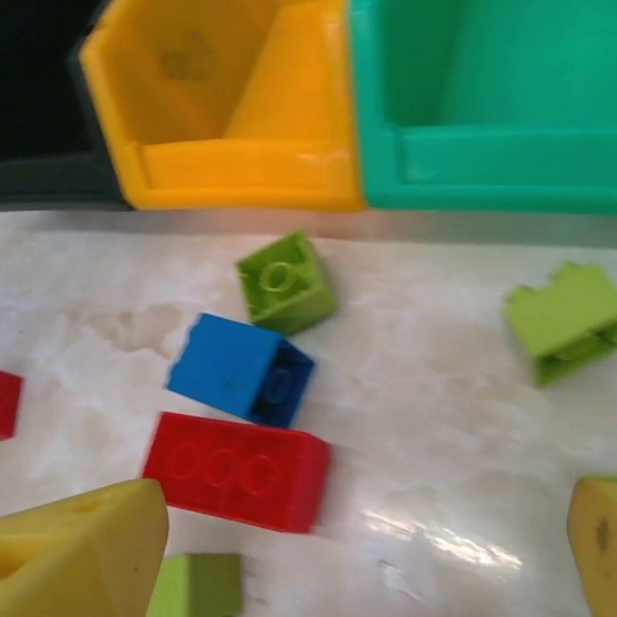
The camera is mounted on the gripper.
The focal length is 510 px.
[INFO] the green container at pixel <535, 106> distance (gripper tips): 192 mm
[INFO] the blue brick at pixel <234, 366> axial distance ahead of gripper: 85 mm
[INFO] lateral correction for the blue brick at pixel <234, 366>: left
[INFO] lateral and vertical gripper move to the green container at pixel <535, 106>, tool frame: right: 74 mm, up: 59 mm
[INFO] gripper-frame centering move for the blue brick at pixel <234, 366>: left: 47 mm, down: 22 mm
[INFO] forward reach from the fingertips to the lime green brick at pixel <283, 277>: 125 mm
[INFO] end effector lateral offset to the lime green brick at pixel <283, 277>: left: 34 mm
